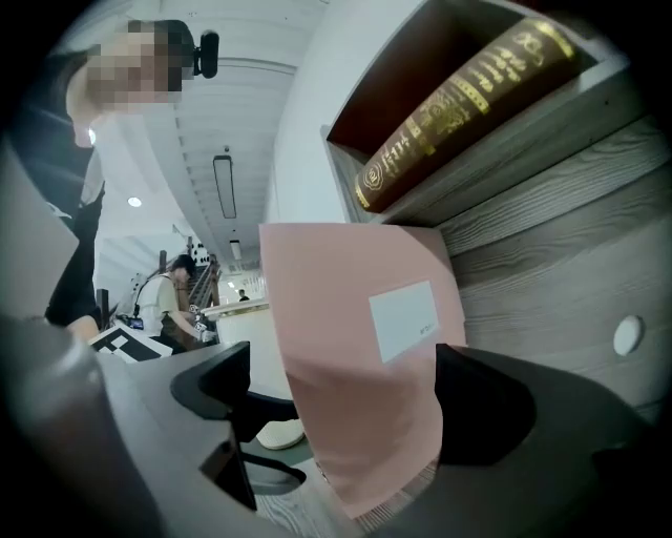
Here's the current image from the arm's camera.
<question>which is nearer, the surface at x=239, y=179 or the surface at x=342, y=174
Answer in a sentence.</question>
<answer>Of the surface at x=239, y=179 and the surface at x=342, y=174, the shallower in depth is the surface at x=342, y=174.</answer>
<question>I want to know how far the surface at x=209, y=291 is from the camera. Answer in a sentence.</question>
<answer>The surface at x=209, y=291 is at a depth of 2978 mm.</answer>
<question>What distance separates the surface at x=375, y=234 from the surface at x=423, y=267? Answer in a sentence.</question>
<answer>A straight line from the surface at x=375, y=234 to the surface at x=423, y=267 would be 72 mm long.</answer>
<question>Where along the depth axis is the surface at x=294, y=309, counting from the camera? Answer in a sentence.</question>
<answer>From the lens, the surface at x=294, y=309 is about 109 mm away.</answer>
